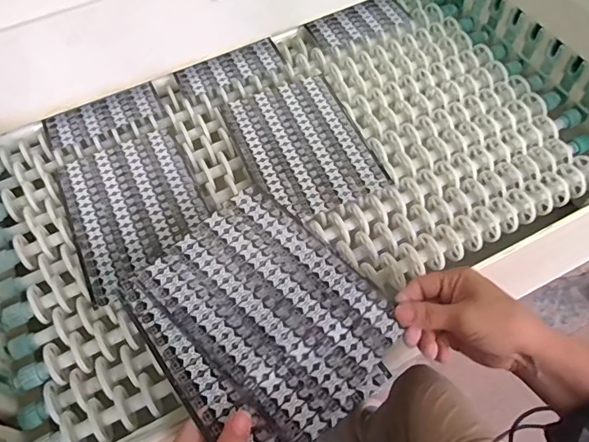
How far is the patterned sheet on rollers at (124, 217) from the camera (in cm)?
52.5
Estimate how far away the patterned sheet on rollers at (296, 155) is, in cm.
56.7
